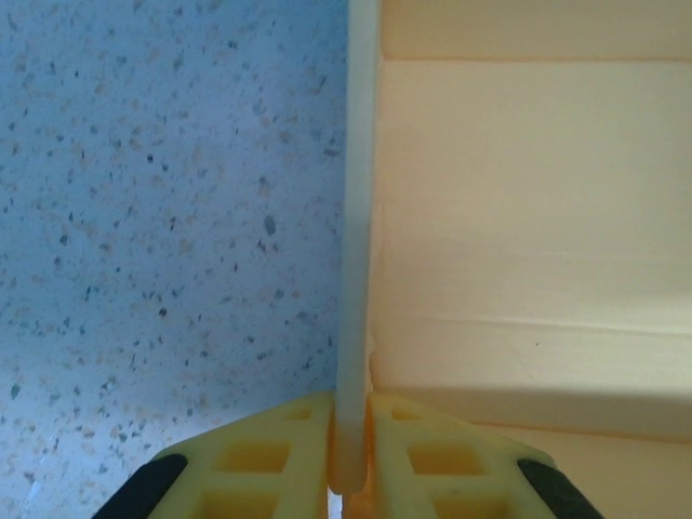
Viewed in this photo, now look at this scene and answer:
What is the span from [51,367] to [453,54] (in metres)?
0.149

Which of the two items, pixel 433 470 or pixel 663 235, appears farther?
pixel 663 235

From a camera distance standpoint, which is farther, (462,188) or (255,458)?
(462,188)

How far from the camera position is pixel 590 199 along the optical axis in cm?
11.0

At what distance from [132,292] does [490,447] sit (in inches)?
4.18

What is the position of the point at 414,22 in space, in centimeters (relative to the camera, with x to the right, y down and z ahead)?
(1.9, -6.5, 11.4)

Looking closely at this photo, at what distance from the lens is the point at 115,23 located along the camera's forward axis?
125 mm

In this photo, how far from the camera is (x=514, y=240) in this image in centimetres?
11.2

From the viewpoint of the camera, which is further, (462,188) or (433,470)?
(462,188)

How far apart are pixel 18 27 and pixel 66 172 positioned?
0.047 metres

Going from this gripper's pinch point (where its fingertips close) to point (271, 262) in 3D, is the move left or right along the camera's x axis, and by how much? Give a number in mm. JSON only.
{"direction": "left", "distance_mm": 22}

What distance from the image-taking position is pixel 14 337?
12.9cm

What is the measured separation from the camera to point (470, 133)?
0.113 meters

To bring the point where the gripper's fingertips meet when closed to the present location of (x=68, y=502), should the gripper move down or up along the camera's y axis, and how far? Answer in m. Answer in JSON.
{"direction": "down", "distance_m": 0.040}

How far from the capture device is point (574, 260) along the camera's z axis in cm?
11.1

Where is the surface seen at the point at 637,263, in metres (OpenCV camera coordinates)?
(0.076, 0.001, 0.109)

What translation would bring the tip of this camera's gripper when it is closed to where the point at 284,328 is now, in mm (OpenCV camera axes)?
(-19, -15, 27)

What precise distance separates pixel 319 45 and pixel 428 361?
0.094 m

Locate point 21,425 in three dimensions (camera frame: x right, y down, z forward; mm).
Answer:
(-100, 51, 129)

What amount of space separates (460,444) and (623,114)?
0.096 meters

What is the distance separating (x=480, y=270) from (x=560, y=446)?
52mm

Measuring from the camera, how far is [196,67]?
4.82 inches

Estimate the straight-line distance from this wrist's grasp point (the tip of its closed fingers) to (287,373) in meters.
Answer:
0.033

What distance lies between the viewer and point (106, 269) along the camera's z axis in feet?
0.412

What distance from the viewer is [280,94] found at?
0.120m
